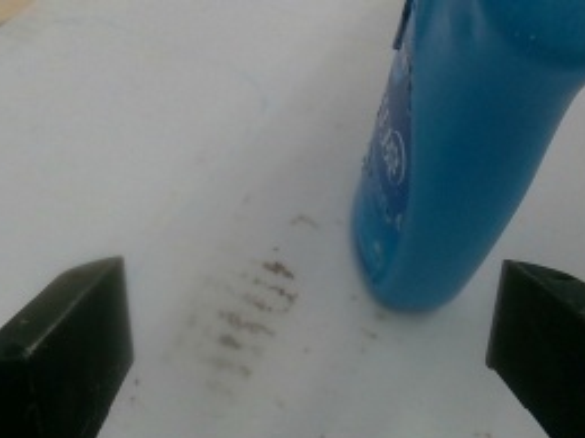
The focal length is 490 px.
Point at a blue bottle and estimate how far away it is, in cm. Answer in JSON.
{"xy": [495, 62], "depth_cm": 12.5}
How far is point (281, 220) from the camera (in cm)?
26.0
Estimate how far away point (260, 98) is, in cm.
30.6
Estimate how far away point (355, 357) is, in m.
0.22
